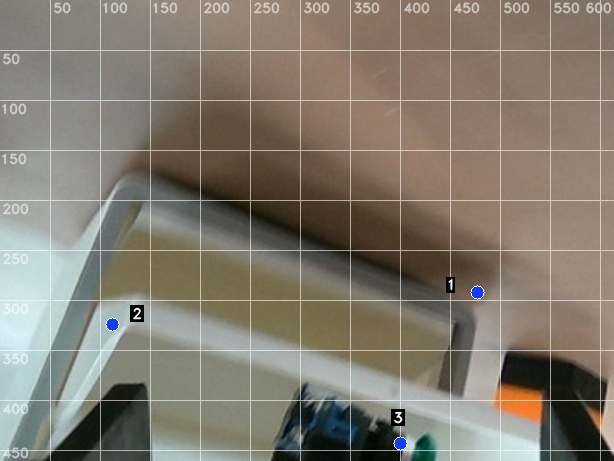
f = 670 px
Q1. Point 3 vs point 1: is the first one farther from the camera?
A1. no

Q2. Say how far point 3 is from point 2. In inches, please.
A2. 5.9 inches

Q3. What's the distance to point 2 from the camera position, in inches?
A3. 13.4 inches

